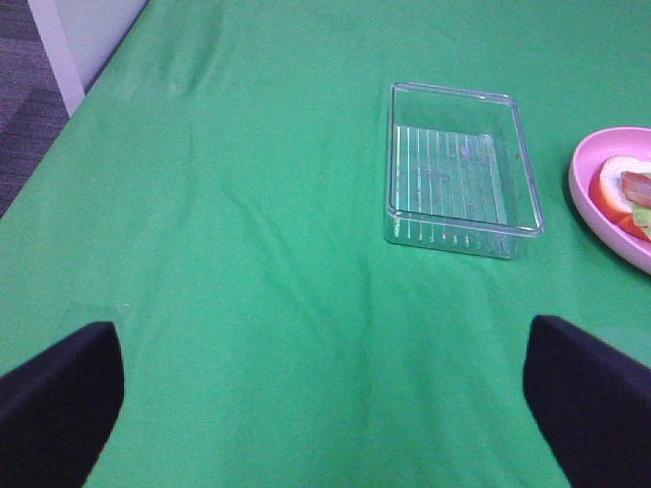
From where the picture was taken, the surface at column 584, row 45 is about 28 inches away.
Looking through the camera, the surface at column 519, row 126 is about 20 inches away.
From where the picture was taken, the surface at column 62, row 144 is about 19 inches away.
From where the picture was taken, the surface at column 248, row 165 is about 20 inches away.
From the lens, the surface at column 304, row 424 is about 14 inches away.
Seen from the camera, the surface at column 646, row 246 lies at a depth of 19 inches.
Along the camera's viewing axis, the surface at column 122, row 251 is 17 inches out.
